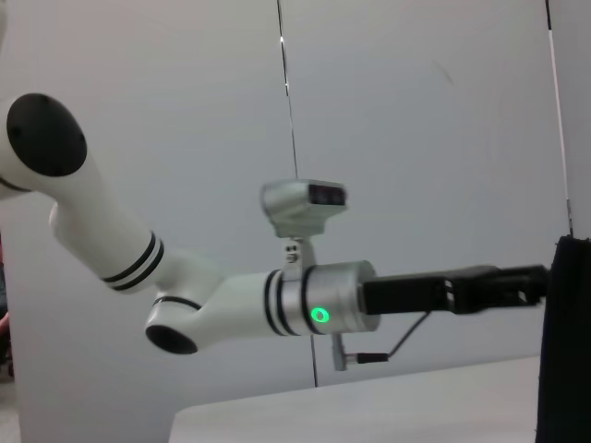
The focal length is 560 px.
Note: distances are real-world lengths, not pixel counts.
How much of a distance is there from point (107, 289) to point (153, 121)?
245mm

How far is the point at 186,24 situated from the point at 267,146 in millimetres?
205

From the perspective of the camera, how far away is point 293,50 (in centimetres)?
81.4

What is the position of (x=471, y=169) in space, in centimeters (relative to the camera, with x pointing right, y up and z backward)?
(25.5, 8.0, -84.4)

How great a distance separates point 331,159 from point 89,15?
0.394 meters

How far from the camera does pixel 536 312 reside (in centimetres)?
86.0

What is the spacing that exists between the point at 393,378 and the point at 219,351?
0.824ft

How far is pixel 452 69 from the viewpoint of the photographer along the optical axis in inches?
32.96

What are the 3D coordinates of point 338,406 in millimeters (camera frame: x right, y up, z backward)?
(46, -230, -702)

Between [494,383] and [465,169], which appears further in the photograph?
[465,169]

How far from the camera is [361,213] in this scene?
82.9 cm

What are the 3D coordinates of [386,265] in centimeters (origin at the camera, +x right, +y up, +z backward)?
(12.7, -6.4, -83.5)

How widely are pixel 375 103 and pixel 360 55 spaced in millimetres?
73

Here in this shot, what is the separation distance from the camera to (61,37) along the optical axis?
0.780 m

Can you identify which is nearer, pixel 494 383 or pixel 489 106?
pixel 494 383

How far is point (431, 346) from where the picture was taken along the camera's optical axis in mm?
844

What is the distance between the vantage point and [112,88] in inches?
31.10

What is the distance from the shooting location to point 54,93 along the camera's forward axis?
0.782 metres

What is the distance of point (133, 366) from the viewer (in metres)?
0.789

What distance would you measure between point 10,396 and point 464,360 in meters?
2.086

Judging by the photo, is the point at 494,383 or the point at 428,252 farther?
the point at 428,252
